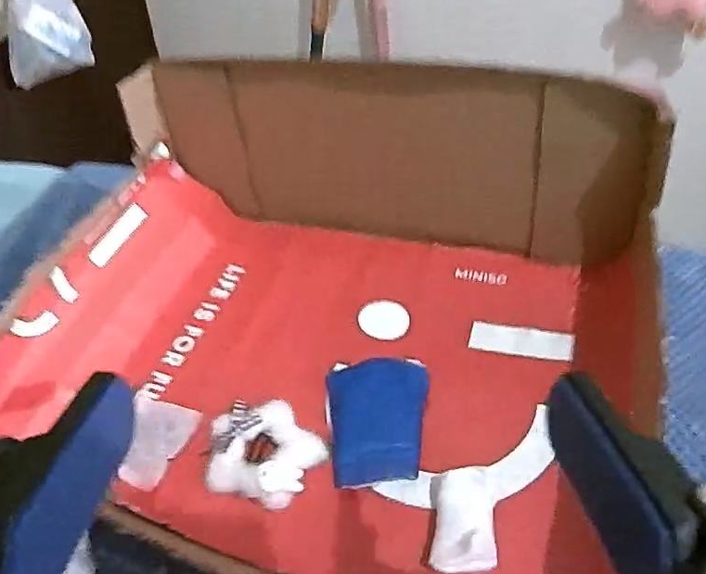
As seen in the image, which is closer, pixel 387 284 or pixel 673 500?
pixel 673 500

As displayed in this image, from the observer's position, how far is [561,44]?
1099 mm

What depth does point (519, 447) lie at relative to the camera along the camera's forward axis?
28.4 centimetres

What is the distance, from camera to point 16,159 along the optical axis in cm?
120.7

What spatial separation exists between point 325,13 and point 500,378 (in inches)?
40.65

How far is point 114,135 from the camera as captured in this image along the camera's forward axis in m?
1.50

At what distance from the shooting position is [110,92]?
1.44 metres

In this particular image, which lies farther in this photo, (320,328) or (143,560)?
(320,328)

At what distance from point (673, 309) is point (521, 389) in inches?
5.11

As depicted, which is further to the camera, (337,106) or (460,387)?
(337,106)

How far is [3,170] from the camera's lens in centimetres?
59.6

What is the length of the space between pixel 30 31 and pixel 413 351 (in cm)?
114.9

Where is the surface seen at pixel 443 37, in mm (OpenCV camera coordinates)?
(213, -567, 1202)

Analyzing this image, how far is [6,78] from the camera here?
3.630 feet

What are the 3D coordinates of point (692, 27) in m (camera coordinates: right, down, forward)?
(0.681, -0.491, 0.893)

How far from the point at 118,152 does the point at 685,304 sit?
5.098 feet

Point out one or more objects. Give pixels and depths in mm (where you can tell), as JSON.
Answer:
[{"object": "white fluffy flower toy", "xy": [265, 449], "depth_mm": 284}, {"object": "blue cloth", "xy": [377, 419], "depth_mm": 294}, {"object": "clear packet", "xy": [157, 440]}, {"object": "white rolled cloth", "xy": [463, 521], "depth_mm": 240}, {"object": "red floor", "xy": [301, 312], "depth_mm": 371}]

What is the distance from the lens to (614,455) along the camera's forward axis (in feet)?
0.28
